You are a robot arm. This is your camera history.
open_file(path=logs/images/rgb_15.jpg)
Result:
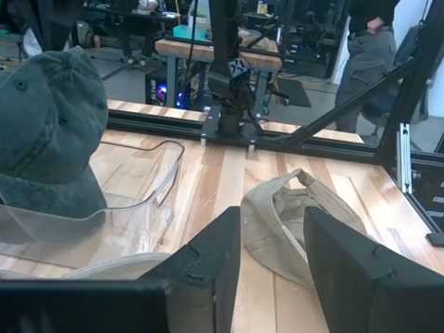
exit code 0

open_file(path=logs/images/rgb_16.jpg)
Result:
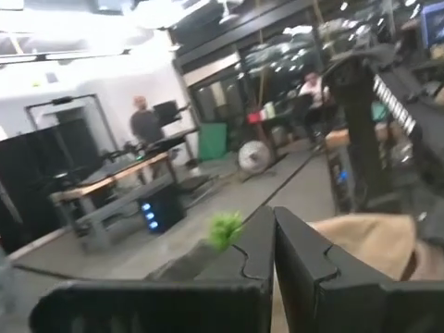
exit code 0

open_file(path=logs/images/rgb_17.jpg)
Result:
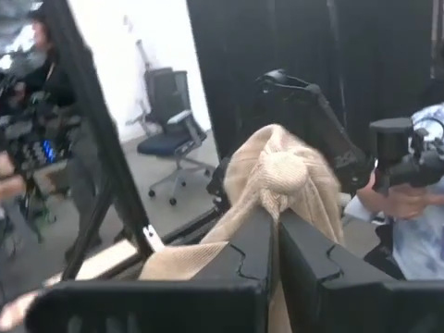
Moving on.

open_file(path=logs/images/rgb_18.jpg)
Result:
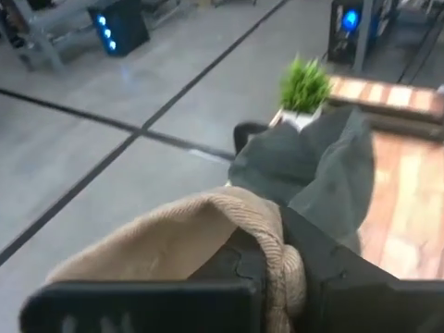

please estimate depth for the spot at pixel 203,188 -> 178.8 centimetres
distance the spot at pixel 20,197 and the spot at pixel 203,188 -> 120.4 centimetres
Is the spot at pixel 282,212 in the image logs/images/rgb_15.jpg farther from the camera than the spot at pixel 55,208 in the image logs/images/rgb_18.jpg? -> No
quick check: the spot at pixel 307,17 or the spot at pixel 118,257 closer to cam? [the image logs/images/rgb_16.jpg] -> The spot at pixel 118,257
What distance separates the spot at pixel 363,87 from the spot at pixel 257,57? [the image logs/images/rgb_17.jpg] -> 89.8 centimetres
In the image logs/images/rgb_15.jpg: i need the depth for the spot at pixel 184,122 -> 73.6 centimetres
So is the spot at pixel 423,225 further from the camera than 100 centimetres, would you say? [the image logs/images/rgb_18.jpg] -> No
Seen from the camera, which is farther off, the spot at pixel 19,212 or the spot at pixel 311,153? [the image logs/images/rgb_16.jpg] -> The spot at pixel 311,153
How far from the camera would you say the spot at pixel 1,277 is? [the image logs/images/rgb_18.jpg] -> 160.2 centimetres
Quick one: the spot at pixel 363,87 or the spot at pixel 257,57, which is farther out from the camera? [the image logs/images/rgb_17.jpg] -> The spot at pixel 257,57
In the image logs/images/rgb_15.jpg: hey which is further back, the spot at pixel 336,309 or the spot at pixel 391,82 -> The spot at pixel 391,82
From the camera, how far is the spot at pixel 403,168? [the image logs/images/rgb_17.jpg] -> 56.0 centimetres
